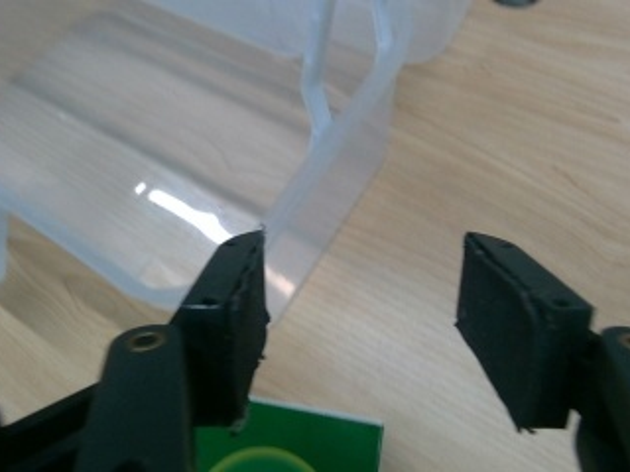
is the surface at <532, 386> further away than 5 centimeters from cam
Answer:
Yes.
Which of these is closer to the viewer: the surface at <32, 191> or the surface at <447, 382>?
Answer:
The surface at <447, 382>.
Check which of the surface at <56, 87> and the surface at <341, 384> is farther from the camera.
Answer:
The surface at <56, 87>.
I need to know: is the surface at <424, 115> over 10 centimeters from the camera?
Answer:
Yes.
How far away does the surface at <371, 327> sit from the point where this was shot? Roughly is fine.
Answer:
Around 25 centimeters.
